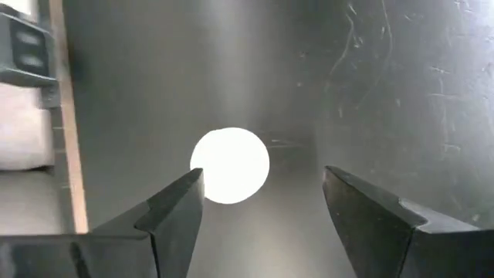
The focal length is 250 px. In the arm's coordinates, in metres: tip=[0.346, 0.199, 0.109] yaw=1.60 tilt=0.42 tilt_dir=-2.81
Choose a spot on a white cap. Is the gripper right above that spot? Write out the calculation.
White cap: pixel (230, 165)
Going straight down, the gripper lands at: (275, 163)
Offset right in the picture ≈ -0.025 m
Offset up in the picture ≈ 0.004 m
Picture right, in the arm's axes = (cos(yaw), sin(yaw)) = (cos(1.60), sin(1.60)) = (-0.029, 1.000)
Picture up, in the arm's axes = (-sin(yaw), cos(yaw)) = (-1.000, -0.029)
Move = offset right · picture right + offset up · picture up = -0.025 · (-0.029, 1.000) + 0.004 · (-1.000, -0.029) = (-0.003, -0.025) m
Goal = tip + move = (0.346, 0.199) + (-0.003, -0.025) = (0.343, 0.174) m
Length of the move = √((-0.003)² + (-0.025)²) = 0.025 m
Lined up (within 0.02 m)? 0.025 ≥ 0.02, so no
